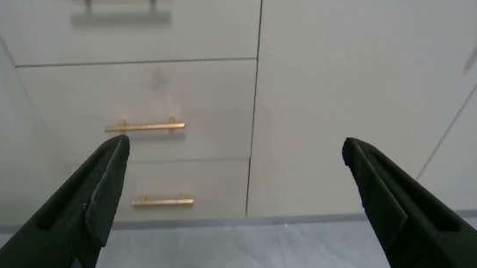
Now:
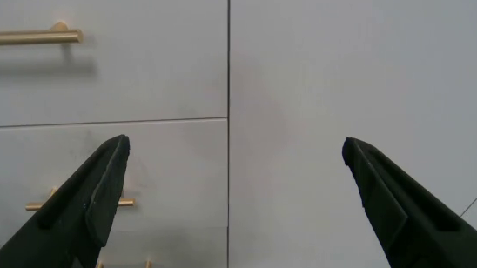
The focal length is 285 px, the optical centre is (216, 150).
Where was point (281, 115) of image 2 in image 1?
[294, 53]
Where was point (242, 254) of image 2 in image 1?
[259, 187]
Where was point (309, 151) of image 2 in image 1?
[313, 85]
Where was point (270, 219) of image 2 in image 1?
[283, 150]
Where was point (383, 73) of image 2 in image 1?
[363, 21]
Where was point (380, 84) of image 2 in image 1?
[362, 30]
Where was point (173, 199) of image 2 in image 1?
[211, 127]
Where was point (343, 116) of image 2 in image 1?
[337, 55]
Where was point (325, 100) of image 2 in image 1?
[324, 42]
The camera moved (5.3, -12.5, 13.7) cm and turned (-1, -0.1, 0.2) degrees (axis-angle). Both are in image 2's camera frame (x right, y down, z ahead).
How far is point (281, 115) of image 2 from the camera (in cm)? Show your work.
Same point in image 1: (294, 53)
Lens distortion: small
Corrected for the turn = (294, 53) rotated by (1, 0.1, -0.2) degrees = (295, 47)
Disparity in y = 47 - 115 = -68 px
Pixels from centre = 47 - 150 = -103 px
Depth = (focal length * move down - pixels from centre * move ahead) / disparity = (285 * (-12.5) - (-103) * 13.7) / (-68) = (-3562.5 - (-1411.1)) / (-68) = -2151.4 / (-68) = 31.6 cm
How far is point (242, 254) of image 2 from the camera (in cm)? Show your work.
Same point in image 1: (259, 187)
Lens distortion: small
Corrected for the turn = (259, 187) rotated by (1, 0.1, -0.2) degrees = (260, 182)
Disparity in y = 182 - 254 = -72 px
Pixels from centre = 182 - 150 = 32 px
Depth = (focal length * move down - pixels from centre * move ahead) / disparity = (285 * (-12.5) - 32 * 13.7) / (-72) = (-3562.5 - 438.4) / (-72) = -4000.9 / (-72) = 55.6 cm
